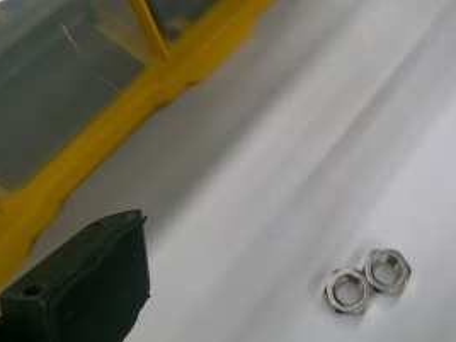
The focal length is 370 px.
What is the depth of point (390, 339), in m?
0.175
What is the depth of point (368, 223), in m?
0.196
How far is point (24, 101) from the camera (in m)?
0.167
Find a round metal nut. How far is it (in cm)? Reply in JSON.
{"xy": [383, 257], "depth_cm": 18.3}
